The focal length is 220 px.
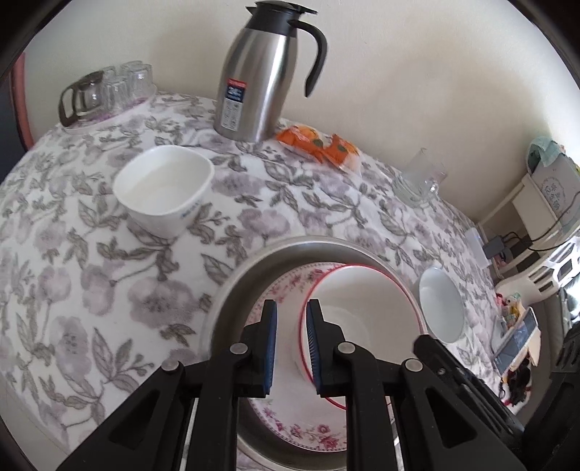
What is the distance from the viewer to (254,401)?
5.24 inches

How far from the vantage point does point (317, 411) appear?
161 millimetres

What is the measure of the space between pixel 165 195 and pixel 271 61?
26.2 cm

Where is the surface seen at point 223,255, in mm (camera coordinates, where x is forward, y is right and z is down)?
(249, -76, 8)

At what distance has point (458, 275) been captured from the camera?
372 mm

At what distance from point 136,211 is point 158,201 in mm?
86

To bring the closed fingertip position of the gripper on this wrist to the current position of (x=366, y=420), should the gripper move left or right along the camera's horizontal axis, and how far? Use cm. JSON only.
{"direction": "right", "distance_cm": 2.1}

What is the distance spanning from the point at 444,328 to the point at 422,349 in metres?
0.19

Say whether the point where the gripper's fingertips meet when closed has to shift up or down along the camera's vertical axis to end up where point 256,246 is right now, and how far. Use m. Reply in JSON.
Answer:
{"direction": "up", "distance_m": 0.038}

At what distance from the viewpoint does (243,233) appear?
10.76 inches

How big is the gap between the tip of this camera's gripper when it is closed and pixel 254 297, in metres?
0.06

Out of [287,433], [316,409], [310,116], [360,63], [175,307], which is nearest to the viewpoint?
[287,433]

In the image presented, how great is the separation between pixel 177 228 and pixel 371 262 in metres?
0.22

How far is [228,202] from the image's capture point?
0.29m

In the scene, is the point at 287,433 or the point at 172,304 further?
the point at 172,304

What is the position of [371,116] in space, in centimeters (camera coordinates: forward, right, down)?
(44.4, 19.9, -32.2)

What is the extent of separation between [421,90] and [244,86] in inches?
15.78

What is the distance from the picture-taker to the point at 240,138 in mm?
364

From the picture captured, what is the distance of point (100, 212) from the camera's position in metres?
0.22

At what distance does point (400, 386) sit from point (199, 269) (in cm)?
22.2

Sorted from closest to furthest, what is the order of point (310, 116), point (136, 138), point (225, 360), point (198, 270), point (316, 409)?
point (225, 360), point (316, 409), point (198, 270), point (136, 138), point (310, 116)

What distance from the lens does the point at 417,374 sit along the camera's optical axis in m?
0.06

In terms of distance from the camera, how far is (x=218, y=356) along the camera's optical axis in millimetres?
71

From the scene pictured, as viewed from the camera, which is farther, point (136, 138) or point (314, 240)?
point (136, 138)

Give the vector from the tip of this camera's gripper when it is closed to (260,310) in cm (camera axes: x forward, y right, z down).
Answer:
(4.1, -2.2, 1.4)

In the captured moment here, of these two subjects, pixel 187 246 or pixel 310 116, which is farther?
pixel 310 116

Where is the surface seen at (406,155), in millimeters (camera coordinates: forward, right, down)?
(502, 318, -253)
